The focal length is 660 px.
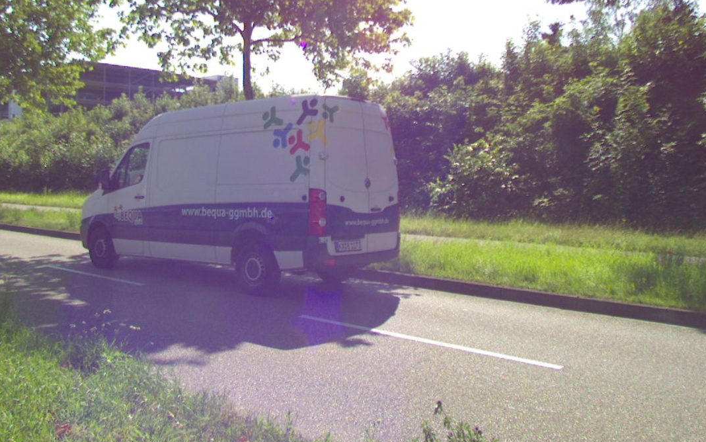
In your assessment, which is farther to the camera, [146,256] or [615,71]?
[615,71]

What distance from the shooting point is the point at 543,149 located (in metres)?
23.1

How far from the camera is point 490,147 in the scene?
25953mm

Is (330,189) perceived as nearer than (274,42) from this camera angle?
Yes

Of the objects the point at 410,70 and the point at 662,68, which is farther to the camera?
the point at 410,70

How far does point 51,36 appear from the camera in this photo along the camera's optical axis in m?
24.1

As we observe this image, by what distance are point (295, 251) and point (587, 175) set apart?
16193 millimetres

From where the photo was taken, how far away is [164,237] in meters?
9.83

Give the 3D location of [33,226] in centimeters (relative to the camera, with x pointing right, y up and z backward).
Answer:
(-901, -20, -1778)

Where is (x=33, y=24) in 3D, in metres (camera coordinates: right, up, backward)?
(-11.91, 7.05, -22.88)

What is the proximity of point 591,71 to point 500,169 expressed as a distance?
8.45 metres

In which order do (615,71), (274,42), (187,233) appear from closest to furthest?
(187,233) < (274,42) < (615,71)

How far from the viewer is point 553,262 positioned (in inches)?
457

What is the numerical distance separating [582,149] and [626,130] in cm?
199

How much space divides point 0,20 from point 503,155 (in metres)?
18.7

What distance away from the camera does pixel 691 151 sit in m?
20.7

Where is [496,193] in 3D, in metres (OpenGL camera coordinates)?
(4.70, 0.93, -22.66)

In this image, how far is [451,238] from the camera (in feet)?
29.5

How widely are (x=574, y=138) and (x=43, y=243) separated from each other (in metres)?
17.6

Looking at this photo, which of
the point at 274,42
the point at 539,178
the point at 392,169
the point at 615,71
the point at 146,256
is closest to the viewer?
the point at 392,169

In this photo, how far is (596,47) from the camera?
26795 mm

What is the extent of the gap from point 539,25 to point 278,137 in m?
24.1

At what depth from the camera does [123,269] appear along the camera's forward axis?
1026cm
